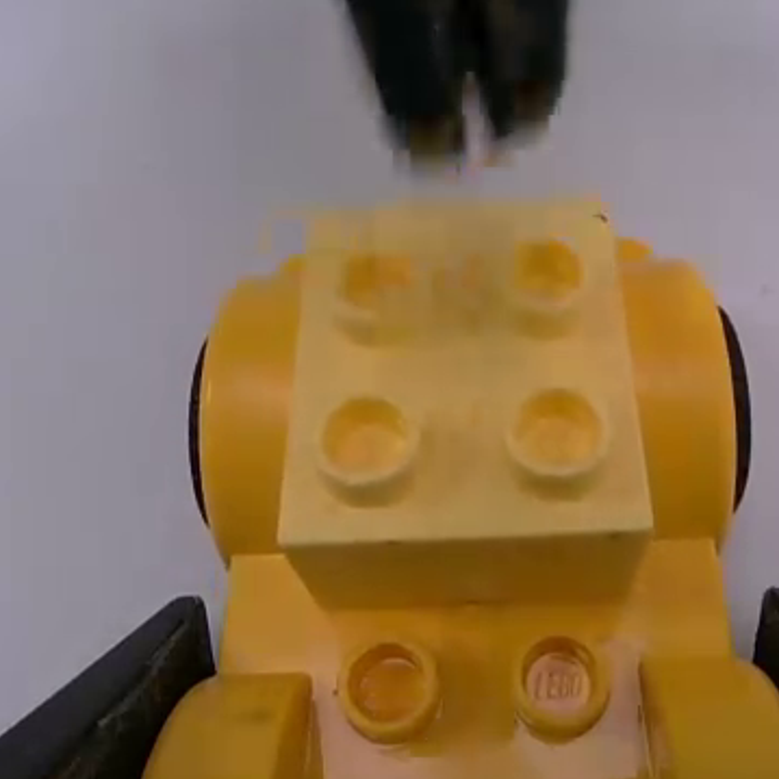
**Is the glossy yellow taxi seen at [463, 673] positioned less than 2.8 centimeters from the arm's fingertips? (Y/N)**
Y.

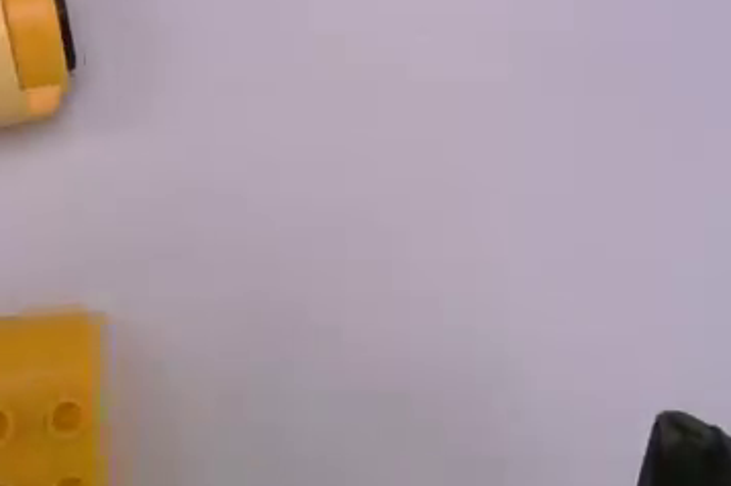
**Is the block seen at [35, 446] positioned less than 17 centimeters from the arm's fingertips? (Y/N)**
Y.

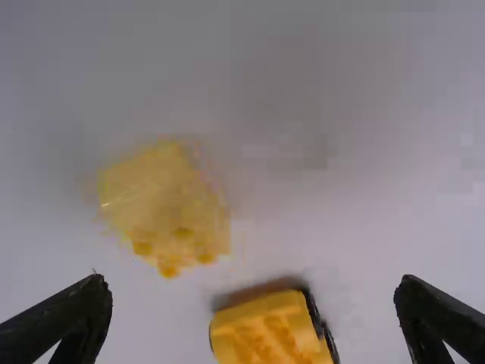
**Is the yellow block seen at [167, 208] positioned less than 8 centimeters from the arm's fingertips? (Y/N)**
Y.

